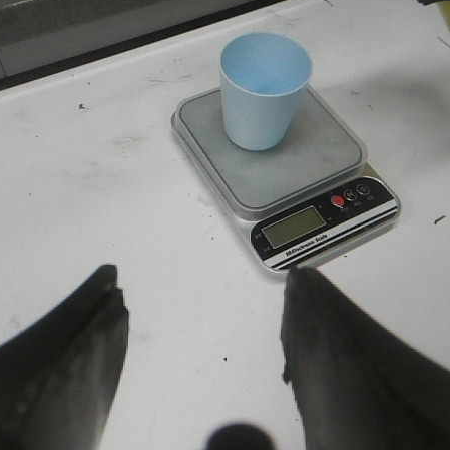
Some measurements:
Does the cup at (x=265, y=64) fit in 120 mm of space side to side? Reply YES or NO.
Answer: YES
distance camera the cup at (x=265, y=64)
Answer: approximately 42.9 cm
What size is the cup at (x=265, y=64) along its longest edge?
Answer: approximately 9.9 cm
